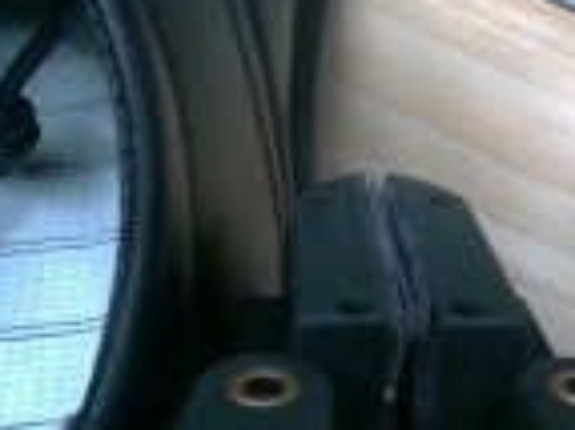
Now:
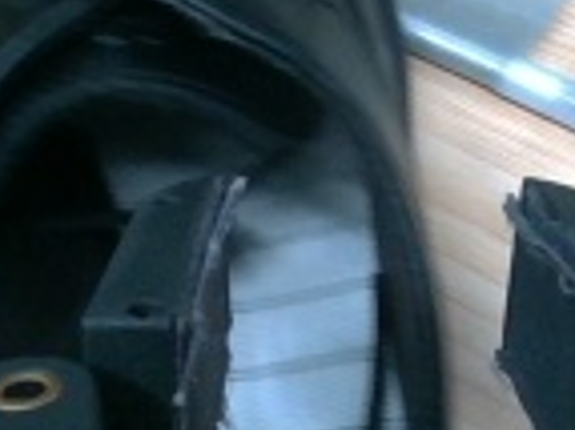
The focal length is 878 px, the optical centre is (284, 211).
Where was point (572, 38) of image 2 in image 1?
out of view
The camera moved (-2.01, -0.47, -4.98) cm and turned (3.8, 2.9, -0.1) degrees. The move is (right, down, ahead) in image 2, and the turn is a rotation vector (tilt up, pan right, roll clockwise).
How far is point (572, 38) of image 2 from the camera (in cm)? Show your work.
Match in image 1: out of view, so can't triangulate
Depth by eye ≈ 25.5 cm
